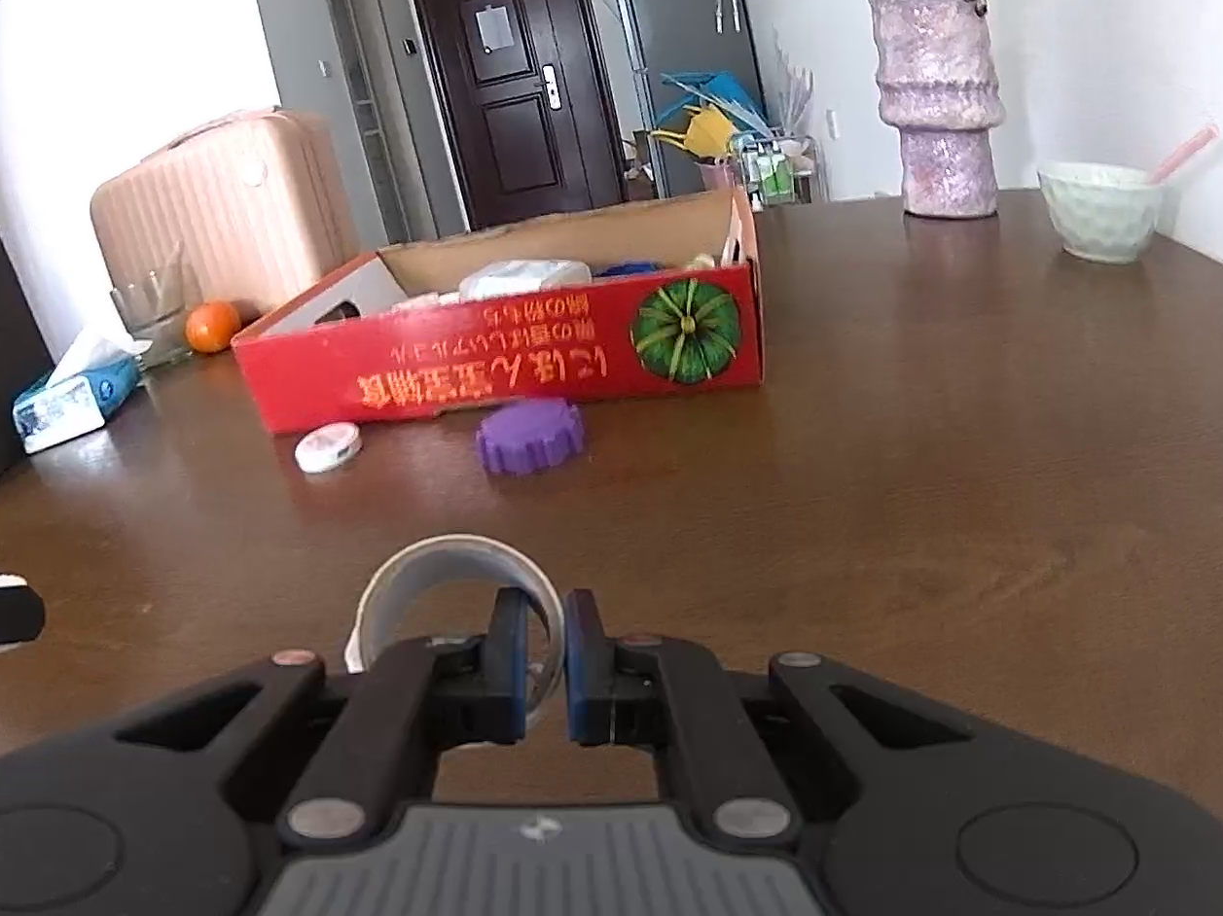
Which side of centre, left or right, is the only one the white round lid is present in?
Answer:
left
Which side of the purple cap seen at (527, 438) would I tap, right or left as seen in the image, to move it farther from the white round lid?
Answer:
left
